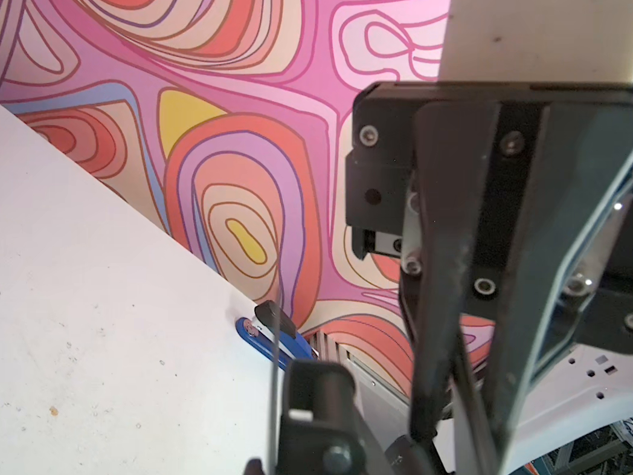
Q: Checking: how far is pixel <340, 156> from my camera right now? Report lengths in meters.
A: 0.609
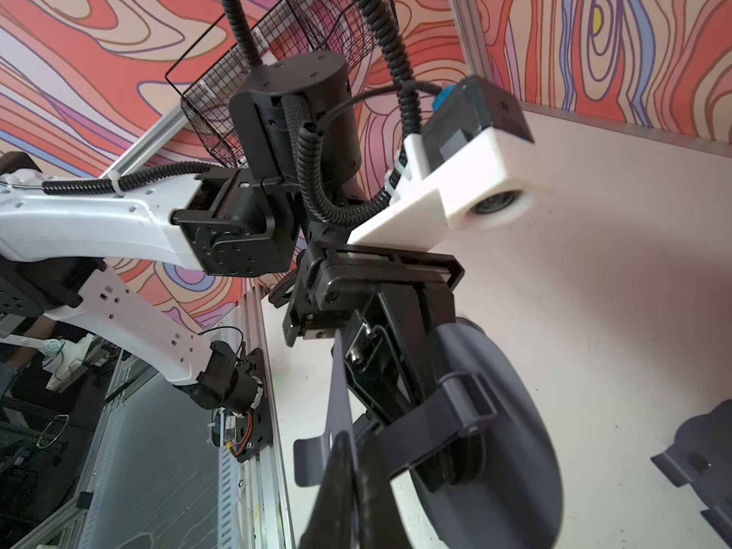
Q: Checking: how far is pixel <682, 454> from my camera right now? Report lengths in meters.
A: 0.248
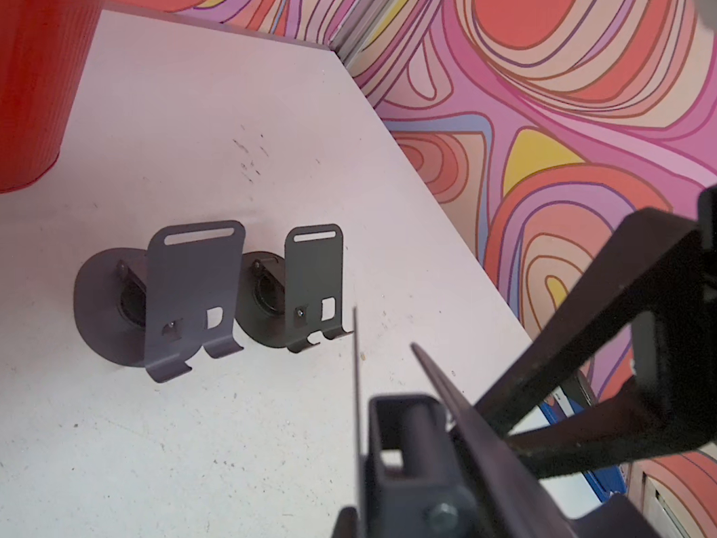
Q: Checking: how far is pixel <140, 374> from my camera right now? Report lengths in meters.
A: 0.280
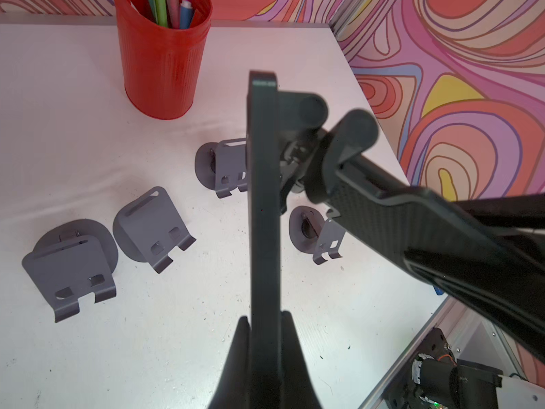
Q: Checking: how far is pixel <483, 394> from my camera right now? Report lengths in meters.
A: 0.346
